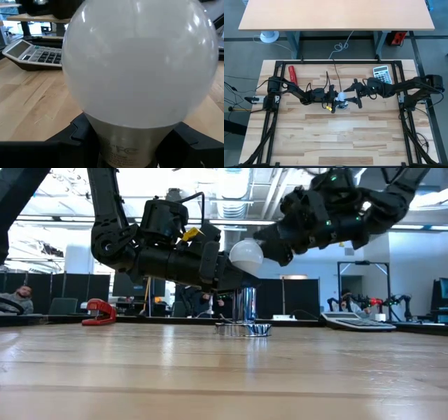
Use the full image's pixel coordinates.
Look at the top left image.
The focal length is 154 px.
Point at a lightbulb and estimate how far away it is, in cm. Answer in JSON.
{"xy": [140, 71], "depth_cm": 4.7}
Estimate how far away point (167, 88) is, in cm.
4.9
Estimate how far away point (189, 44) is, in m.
0.047
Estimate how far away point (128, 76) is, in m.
0.048
